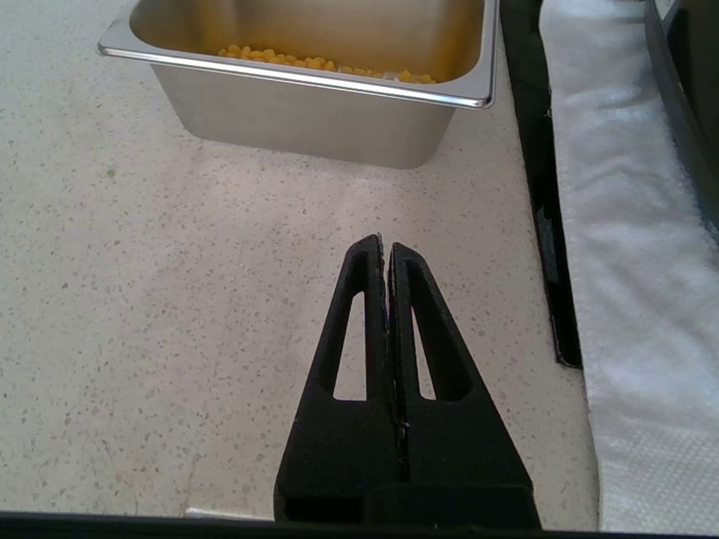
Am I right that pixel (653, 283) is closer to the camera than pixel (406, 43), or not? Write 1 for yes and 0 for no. 1
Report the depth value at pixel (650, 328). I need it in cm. 31.9 centimeters
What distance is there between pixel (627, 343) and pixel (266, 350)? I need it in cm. 22.6 centimeters
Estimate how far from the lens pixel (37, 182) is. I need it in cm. 35.7 centimeters
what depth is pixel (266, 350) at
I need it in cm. 30.0 centimeters
